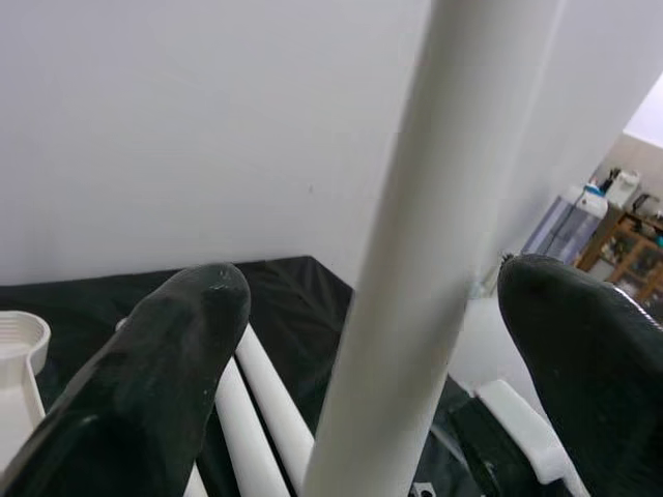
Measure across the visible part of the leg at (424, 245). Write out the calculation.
Physical size ≈ 2.4 cm
Endpoints: (373, 230), (480, 262)
Apparent size = √((480 − 373)² + (262 − 230)²) = 112 px
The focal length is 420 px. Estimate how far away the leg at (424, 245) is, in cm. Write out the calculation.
Distance = focal length × physical size / apparent size = 420 × 2.4 / 112 = 9.0 cm
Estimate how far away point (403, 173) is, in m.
0.088
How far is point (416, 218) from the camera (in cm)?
8.6
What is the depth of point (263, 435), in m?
0.420
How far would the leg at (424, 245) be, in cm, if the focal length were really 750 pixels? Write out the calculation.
Distance = focal length × physical size / apparent size = 750 × 2.4 / 112 = 16.1 cm
